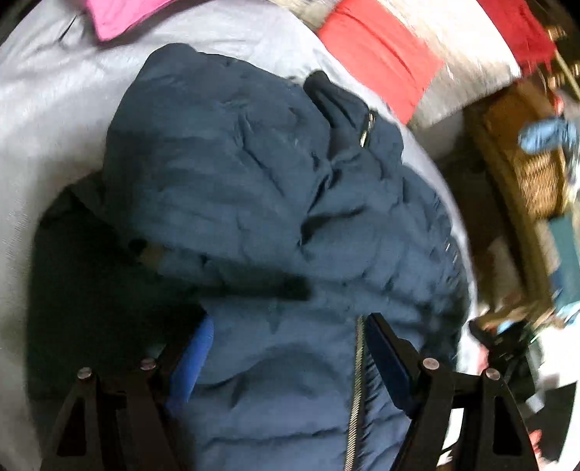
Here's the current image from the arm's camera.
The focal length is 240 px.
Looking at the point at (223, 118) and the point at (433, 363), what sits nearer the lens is the point at (433, 363).
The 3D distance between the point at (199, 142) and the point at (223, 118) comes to 3 centimetres.
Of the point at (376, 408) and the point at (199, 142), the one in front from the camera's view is the point at (199, 142).
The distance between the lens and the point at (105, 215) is 10 centimetres.
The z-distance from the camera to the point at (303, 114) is 20 centimetres.
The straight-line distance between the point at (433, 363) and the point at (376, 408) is 14 centimetres.
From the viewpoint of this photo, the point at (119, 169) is 10 centimetres away.
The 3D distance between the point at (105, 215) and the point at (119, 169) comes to 3 centimetres.
